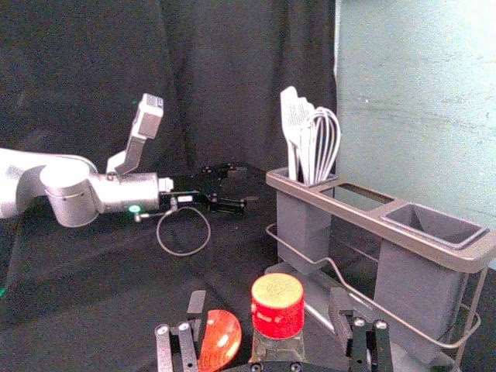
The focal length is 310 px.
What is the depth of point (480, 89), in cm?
64.9
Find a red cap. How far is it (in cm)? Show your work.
Pixel: (277, 305)
Opposite edges: (277, 273), (277, 338)
Apparent size = 338 - 273 = 65 px
Real size ≈ 3.6 cm
Depth = focal length × real size / apparent size = 310 × 3.6 / 65 = 17.2 cm
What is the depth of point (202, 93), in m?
0.881
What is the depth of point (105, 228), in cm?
60.2
